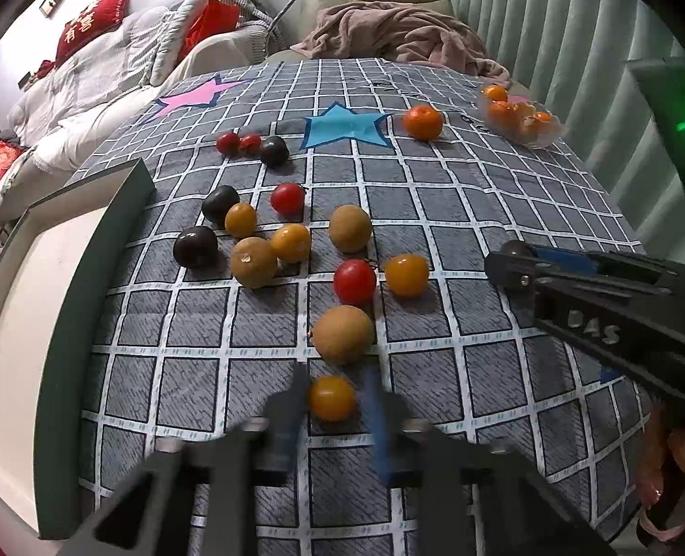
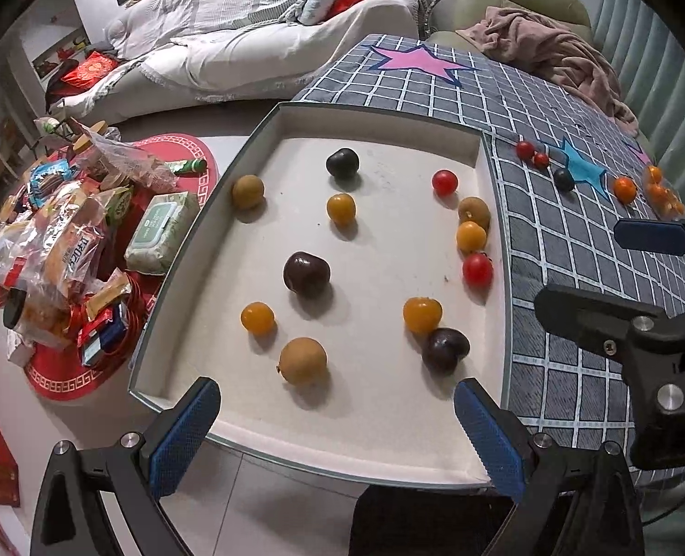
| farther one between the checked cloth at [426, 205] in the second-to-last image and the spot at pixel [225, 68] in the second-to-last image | The spot at pixel [225, 68] in the second-to-last image. |
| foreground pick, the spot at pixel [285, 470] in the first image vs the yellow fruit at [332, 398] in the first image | The spot at pixel [285, 470] in the first image. |
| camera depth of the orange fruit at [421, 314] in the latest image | 15.6 cm. |
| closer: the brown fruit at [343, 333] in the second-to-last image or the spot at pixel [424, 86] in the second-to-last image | The brown fruit at [343, 333] in the second-to-last image. |
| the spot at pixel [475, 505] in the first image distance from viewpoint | 8.7 cm. |
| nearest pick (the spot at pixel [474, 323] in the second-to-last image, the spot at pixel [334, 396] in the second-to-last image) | The spot at pixel [334, 396] in the second-to-last image. |
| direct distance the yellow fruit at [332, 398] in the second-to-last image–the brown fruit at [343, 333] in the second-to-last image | 2.7 cm. |
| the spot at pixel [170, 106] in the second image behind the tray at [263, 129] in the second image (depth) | 89.2 cm. |
